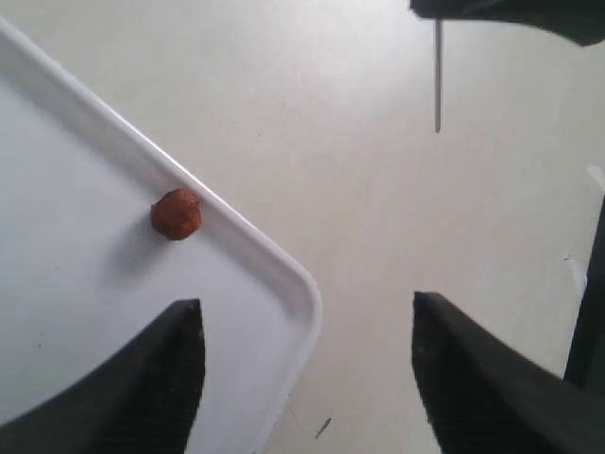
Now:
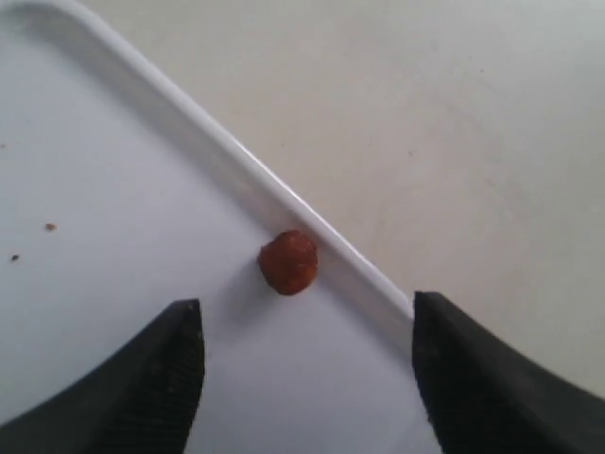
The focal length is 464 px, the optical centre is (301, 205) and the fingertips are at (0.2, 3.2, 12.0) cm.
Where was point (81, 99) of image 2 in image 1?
out of view
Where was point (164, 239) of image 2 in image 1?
[57, 204]
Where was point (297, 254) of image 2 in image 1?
[187, 203]
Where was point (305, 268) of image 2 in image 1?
[193, 217]
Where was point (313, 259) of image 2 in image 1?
[198, 210]
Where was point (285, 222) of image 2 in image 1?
[169, 184]
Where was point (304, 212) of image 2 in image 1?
[185, 177]
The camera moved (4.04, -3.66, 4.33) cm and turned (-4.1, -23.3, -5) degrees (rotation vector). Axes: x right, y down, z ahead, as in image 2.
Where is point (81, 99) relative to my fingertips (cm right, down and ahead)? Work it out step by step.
In image 1: out of view, so can't triangulate
Depth ≈ 19.0 cm
Right of the camera = (x - centre x) · depth / focal length = (81 - 301) · 19.0 / 464 = -9.0 cm
Down from the camera = (y - centre y) · depth / focal length = (99 - 205) · 19.0 / 464 = -4.3 cm
Offset = (right, down, depth) - fingertips = (-9.0, -4.3, 19.0) - (0.2, 3.2, 12.0) = (-9.2, -7.5, 7.0) cm
If I closed now, would that point be between the fingertips? no
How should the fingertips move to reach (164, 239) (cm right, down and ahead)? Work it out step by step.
In image 1: (57, 204)
Lens distortion: small
With the camera's turn undone = (57, 204) rotated by (4.1, 23.3, 5) degrees = (267, 161)
Parallax in x = 267 - 164 = 103 px
Pixels from centre = 267 - 301 = -34 px
Depth = (focal length · move right - pixels from centre · move ahead) / parallax = (464 · 4.04 - (-34) · 4.33) / 103 = (1874.56 - (-147.22)) / 103 = 2021.78 / 103 = 19.6 cm
Right of the camera = (x - centre x) · depth / focal length = (164 - 301) · 19.6 / 464 = -5.8 cm
Down from the camera = (y - centre y) · depth / focal length = (239 - 205) · 19.6 / 464 = 1.4 cm
Offset = (right, down, depth) - fingertips = (-5.8, 1.4, 19.6) - (0.2, 3.2, 12.0) = (-6.0, -1.8, 7.6) cm
If I closed now, would that point be between the fingertips? no
